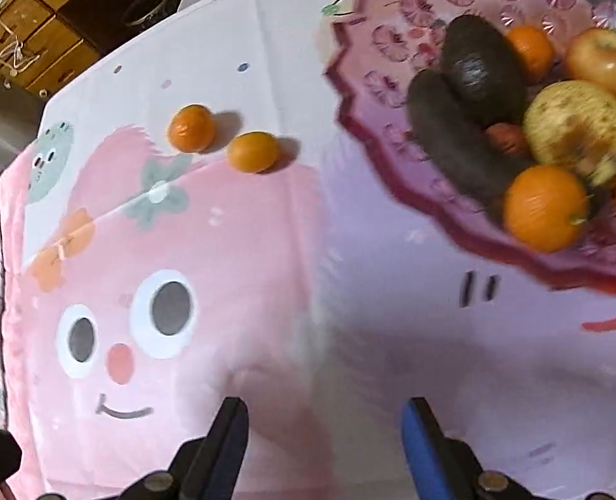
camera depth of the point at (376, 179)	25.8 centimeters
camera depth of the point at (458, 286)	22.2 centimeters
camera depth of the point at (322, 492)	21.2 centimeters
camera depth of the point at (573, 283)	14.1 centimeters
camera depth of the point at (298, 417)	23.1 centimeters
camera depth of the point at (18, 268)	58.1 centimeters
Euclidean distance the point at (376, 179) to the point at (458, 286)	9.0 centimeters
the point at (314, 344) distance from lens	24.0 centimeters
